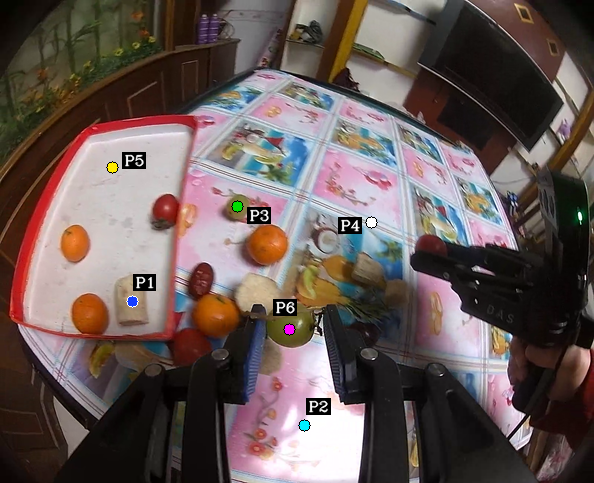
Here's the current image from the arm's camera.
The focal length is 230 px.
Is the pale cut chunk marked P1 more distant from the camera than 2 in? Yes
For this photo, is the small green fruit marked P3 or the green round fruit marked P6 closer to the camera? The green round fruit
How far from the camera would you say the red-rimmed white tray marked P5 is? Approx. 8.3 in
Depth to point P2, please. Approx. 5.4 in
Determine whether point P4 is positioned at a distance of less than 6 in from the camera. No
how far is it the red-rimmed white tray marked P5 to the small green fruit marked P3 Approx. 7.6 in
